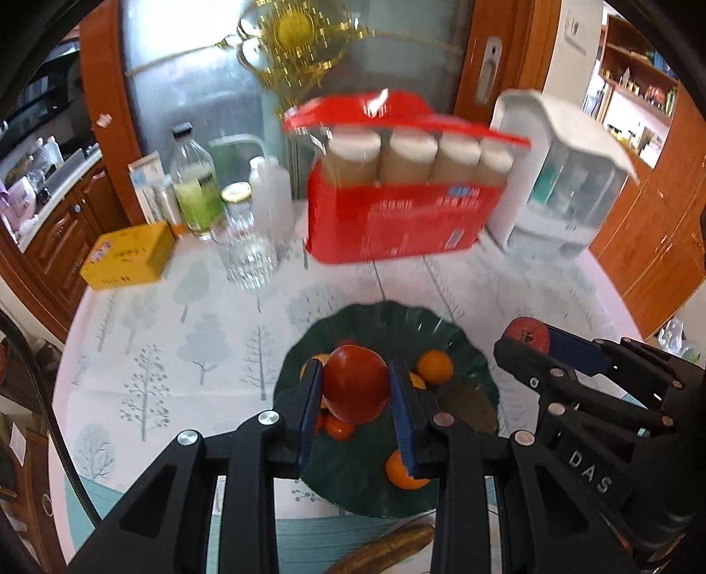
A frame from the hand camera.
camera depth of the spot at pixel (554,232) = 36.5 centimeters
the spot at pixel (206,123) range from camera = 35.6 centimeters
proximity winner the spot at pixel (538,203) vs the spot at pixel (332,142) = the spot at pixel (332,142)
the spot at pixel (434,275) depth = 39.6 centimeters
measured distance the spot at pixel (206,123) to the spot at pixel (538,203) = 58.4 centimeters
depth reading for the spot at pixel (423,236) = 37.2 centimeters
